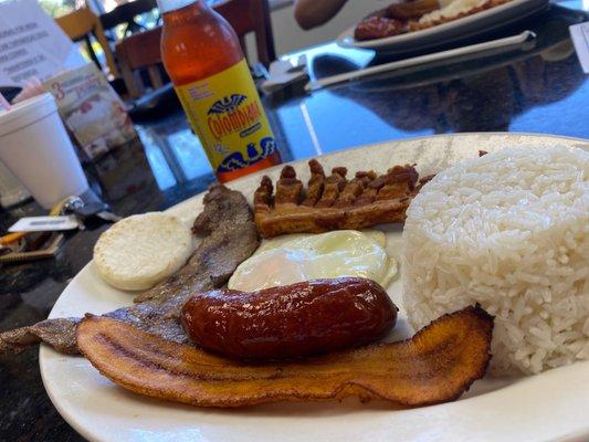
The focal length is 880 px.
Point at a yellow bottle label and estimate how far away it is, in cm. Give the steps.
Pixel: (229, 118)
Edges: (210, 76), (250, 165)
Apparent span = √((250 - 210)² + (165 - 76)²) = 98 px
Physical span ≈ 6.7 cm
Distance = focal length × physical span / apparent span = 880 × 6.7 / 98 = 60.2 cm
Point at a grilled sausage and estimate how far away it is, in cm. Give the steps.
Pixel: (290, 319)
Edges: (183, 326), (396, 311)
Apparent span = √((396 - 183)² + (326 - 311)²) = 214 px
Physical span ≈ 10.2 cm
Distance = focal length × physical span / apparent span = 880 × 10.2 / 214 = 41.9 cm
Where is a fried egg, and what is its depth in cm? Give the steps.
Pixel: (315, 259)
Edges: (235, 270), (386, 252)
Apparent span = √((386 - 235)² + (270 - 252)²) = 152 px
Physical span ≈ 8.8 cm
Distance = focal length × physical span / apparent span = 880 × 8.8 / 152 = 50.9 cm
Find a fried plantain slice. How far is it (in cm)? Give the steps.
Pixel: (300, 379)
Edges: (94, 366), (485, 366)
Apparent span = 485 - 94 = 391 px
Physical span ≈ 18.0 cm
Distance = focal length × physical span / apparent span = 880 × 18.0 / 391 = 40.5 cm
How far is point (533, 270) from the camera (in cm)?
39.2
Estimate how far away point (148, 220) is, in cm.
58.5
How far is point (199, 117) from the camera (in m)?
0.610
